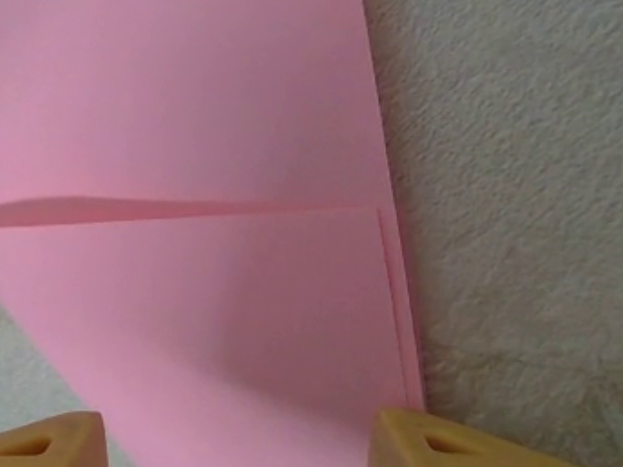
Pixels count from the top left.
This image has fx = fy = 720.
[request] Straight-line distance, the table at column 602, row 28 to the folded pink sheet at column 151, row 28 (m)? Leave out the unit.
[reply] 0.062
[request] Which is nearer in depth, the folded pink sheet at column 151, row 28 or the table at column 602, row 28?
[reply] table
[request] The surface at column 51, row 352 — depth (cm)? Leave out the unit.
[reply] 13.5
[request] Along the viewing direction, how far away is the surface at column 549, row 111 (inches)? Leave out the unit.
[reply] 3.2
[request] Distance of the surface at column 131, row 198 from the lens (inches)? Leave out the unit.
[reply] 4.5
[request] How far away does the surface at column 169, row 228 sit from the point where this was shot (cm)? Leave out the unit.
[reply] 11.3
